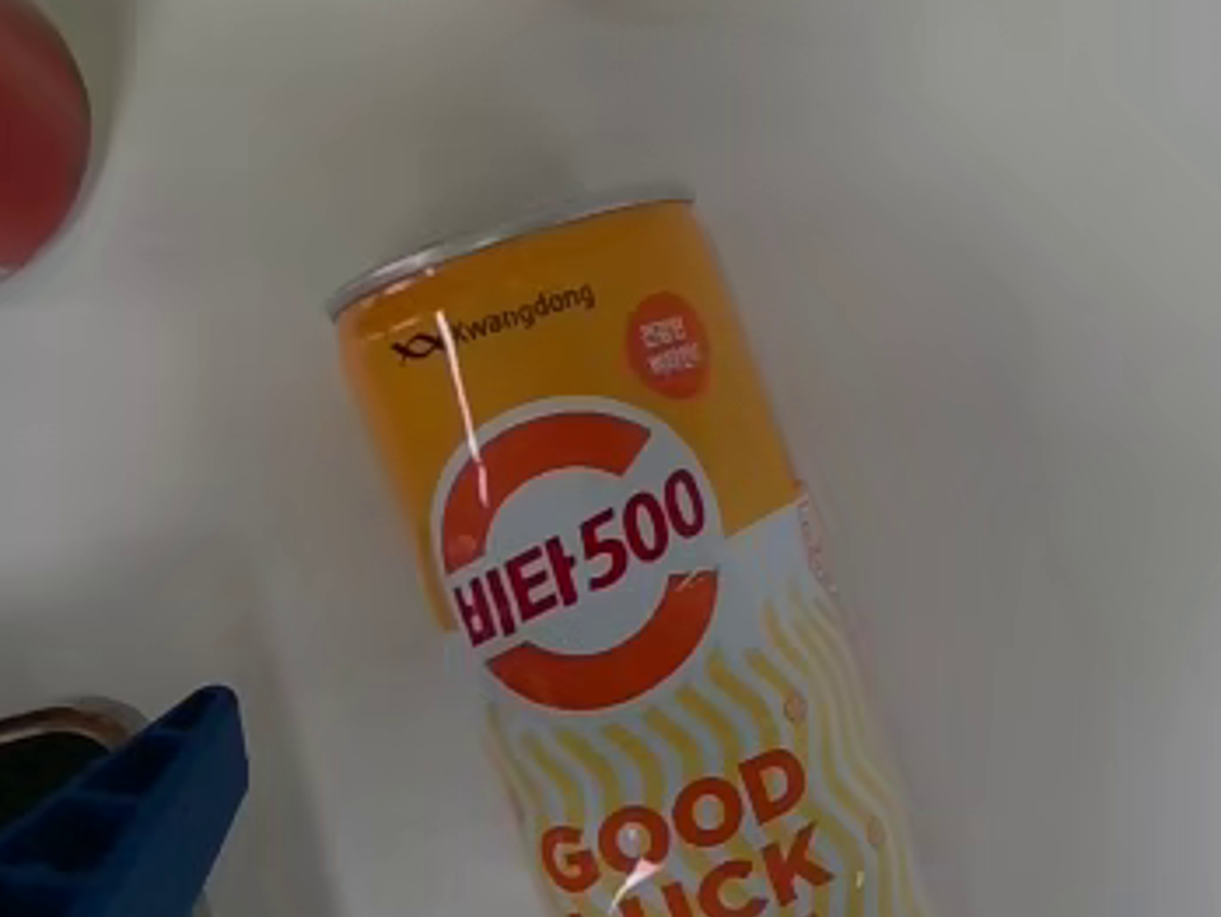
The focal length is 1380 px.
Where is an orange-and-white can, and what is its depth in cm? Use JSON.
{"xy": [673, 705], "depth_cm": 16.2}
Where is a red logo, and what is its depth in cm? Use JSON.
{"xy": [568, 558], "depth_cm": 16.1}
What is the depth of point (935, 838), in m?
0.22
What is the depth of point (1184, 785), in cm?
22.3
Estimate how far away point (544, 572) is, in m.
0.16
